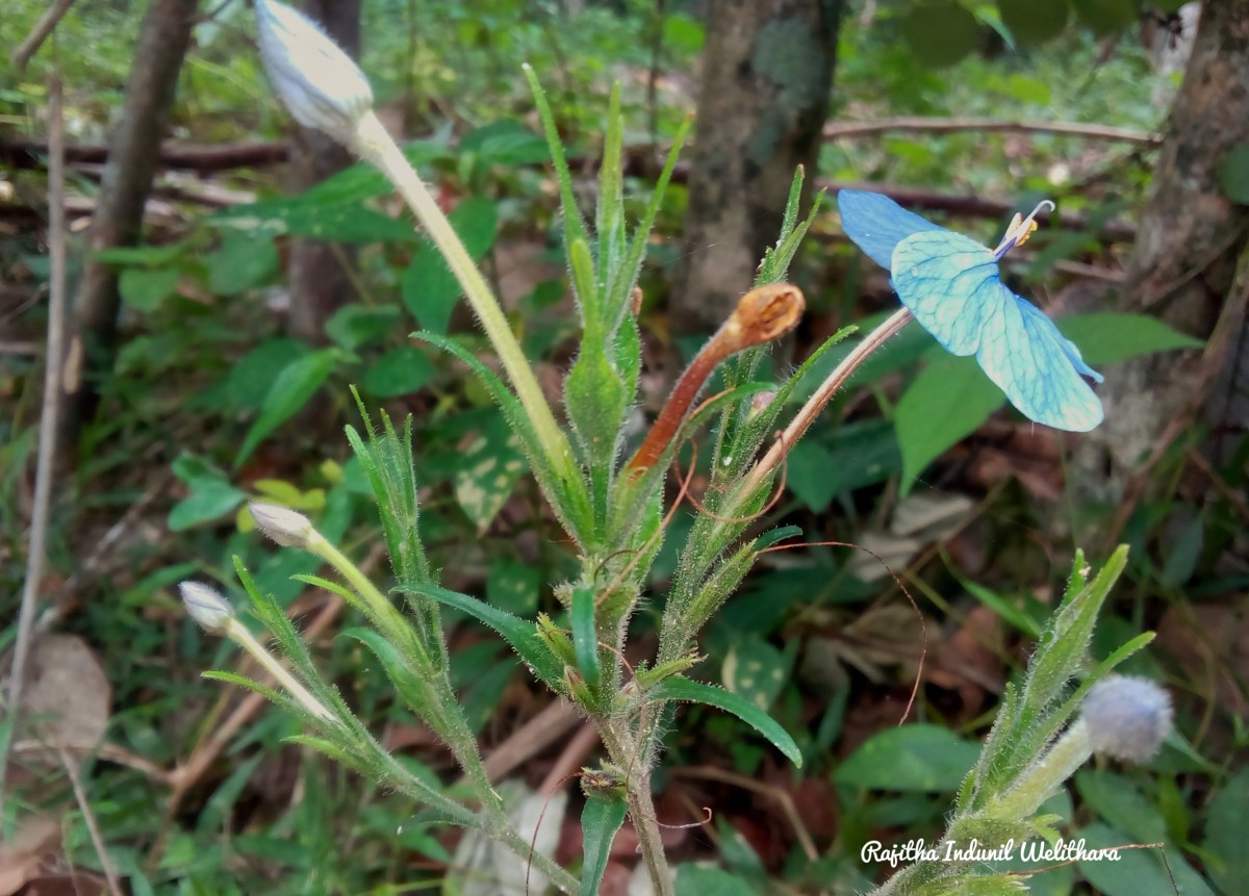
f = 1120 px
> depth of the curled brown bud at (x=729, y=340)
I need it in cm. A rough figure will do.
8 cm
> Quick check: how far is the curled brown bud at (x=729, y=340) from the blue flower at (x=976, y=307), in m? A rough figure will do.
0.02 m
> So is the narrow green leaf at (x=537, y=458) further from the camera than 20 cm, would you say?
no
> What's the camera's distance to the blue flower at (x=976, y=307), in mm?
87 mm
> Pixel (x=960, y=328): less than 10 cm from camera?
yes
